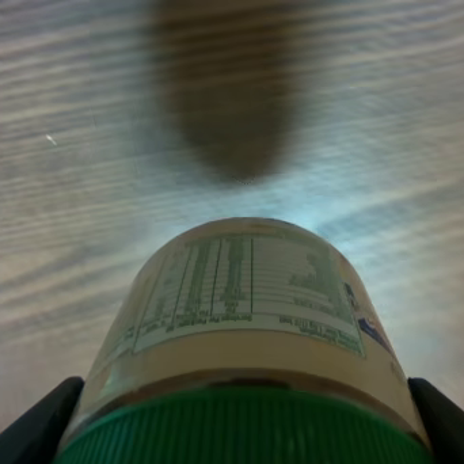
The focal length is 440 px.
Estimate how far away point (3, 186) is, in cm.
16.1
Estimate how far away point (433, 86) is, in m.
0.146
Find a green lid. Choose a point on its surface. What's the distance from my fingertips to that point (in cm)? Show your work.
Where the fingertips would meet: pixel (258, 403), depth ≈ 9.5 cm
Green lid: pixel (225, 436), depth ≈ 5.6 cm
Forward = object depth − fingertip depth = 5.6 − 9.5 = -3.9 cm
Right of the fingertips ≈ -0.4 cm
Down from the fingertips ≈ -1.0 cm
Straight-line distance = √(forward² + right² + down²) = √((-3.9)² + (-0.4)² + (-1.0)²) = 4.0 cm
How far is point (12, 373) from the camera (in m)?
0.221
